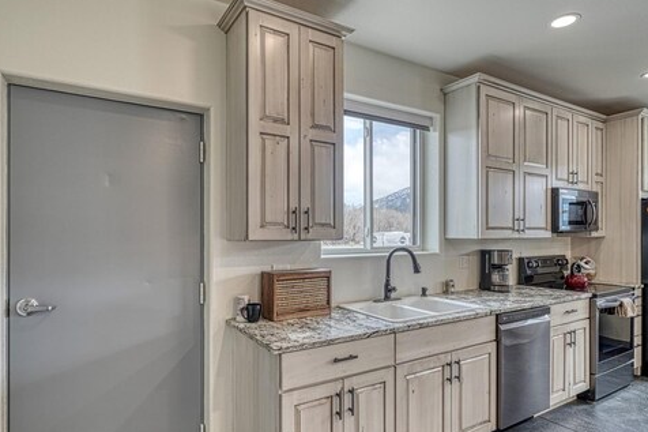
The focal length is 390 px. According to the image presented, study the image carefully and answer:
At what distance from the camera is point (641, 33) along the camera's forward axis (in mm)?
2679

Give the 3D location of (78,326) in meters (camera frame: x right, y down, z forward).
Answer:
(-1.22, 0.55, 1.87)

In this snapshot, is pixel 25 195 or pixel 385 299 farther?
pixel 385 299

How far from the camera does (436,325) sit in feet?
7.20

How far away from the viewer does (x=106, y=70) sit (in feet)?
6.30

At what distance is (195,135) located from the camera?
87.6 inches

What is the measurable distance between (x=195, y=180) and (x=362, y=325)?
1230 mm

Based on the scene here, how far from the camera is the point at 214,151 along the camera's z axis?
219 centimetres

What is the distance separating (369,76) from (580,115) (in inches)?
90.7

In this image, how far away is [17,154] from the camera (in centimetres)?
177

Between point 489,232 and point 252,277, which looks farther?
point 489,232

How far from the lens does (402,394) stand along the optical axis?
203cm

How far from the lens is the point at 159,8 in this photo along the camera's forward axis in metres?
2.09

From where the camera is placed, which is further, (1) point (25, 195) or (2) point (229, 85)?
(2) point (229, 85)

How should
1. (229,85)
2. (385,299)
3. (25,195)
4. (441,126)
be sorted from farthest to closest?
(441,126) → (385,299) → (229,85) → (25,195)

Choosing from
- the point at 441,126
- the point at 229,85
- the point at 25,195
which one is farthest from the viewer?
the point at 441,126

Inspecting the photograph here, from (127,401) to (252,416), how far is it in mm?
670

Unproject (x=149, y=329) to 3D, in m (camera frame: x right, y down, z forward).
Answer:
(-0.94, 0.61, 2.04)

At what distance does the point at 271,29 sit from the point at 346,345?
1648 millimetres

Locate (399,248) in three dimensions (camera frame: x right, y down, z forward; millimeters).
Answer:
(531, 238, 2772)

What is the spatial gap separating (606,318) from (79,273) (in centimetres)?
390

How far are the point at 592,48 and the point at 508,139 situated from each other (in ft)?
2.55

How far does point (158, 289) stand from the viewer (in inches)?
81.8
